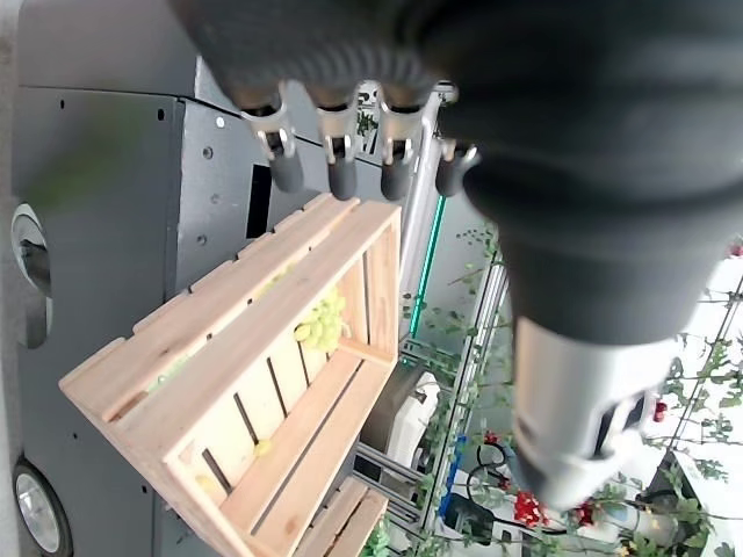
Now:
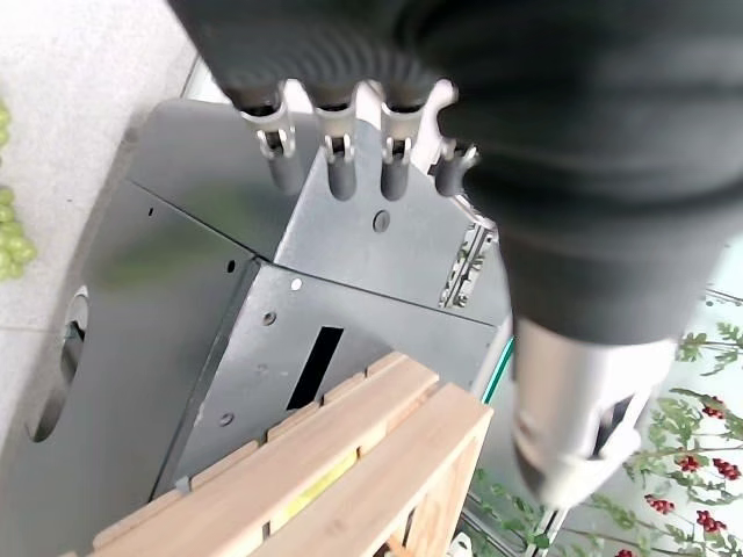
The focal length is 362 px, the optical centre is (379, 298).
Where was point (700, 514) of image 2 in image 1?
hidden
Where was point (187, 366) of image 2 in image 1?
[155, 206]
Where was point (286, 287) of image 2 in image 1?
[213, 123]
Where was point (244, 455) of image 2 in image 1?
[224, 268]
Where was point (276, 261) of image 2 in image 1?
[198, 97]
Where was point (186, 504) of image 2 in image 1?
[191, 299]
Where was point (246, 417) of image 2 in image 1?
[216, 244]
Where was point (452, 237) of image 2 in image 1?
hidden
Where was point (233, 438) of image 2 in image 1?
[211, 261]
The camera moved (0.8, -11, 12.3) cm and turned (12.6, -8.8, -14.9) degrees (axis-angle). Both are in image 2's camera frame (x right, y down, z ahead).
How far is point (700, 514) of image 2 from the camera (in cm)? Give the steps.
In image 1: hidden, so can't triangulate
Estimated depth ~ 113.5 cm
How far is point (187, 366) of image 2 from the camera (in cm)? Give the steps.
In image 1: (155, 206)
Lens distortion: small
Without the rotation = (155, 206) rotated by (-12.6, 8.8, 14.9) degrees = (250, 249)
Disparity in y = 249 - 366 = -117 px
Pixels from centre = 249 - 298 = -49 px
Depth = (focal length * move down - pixels from centre * move ahead) / disparity = (362 * (-11) - (-49) * 12.3) / (-117) = (-3982 - (-602.7)) / (-117) = -3379.3 / (-117) = 28.9 cm
